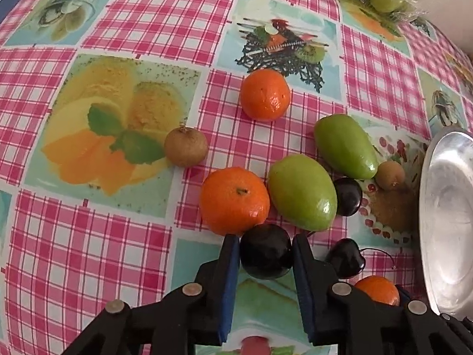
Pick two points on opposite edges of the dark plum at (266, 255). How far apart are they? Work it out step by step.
Physical size ~ 2.8 cm
Edge pixels: (260, 224), (271, 280)
Size in the image = sqrt((271 - 260)**2 + (280 - 224)**2) = 57 px
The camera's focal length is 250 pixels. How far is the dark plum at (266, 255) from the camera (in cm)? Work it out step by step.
Depth = focal length * physical size / size in the image = 250 * 2.8 / 57 = 12.3 cm
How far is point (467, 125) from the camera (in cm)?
29.1
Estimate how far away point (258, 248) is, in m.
0.11
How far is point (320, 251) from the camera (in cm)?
17.1
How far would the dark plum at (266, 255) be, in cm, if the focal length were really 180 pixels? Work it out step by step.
Depth = focal length * physical size / size in the image = 180 * 2.8 / 57 = 8.8 cm
